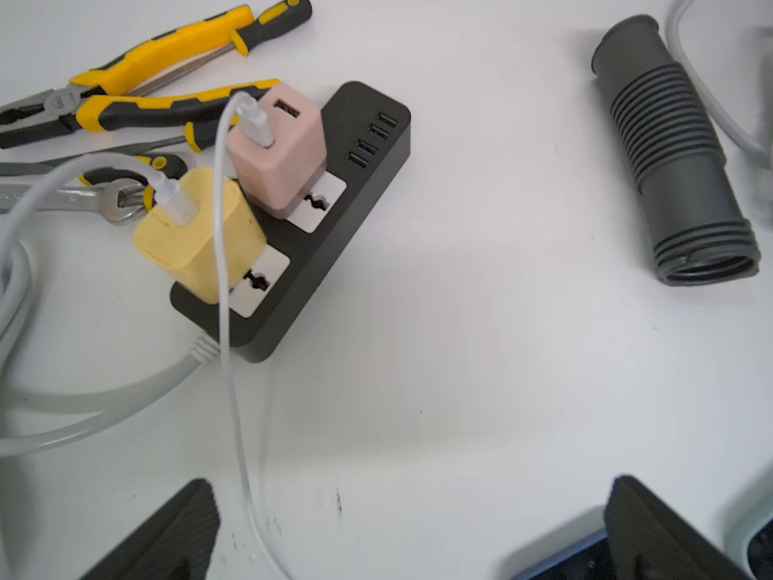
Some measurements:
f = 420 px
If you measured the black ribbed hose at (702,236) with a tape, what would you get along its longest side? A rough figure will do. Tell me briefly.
About 7 inches.

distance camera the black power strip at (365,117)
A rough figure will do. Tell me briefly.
10 inches or so.

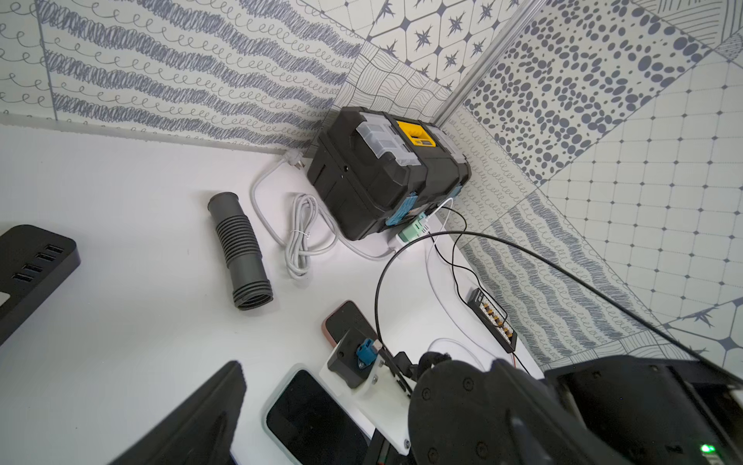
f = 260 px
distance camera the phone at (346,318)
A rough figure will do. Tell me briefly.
16 inches or so.

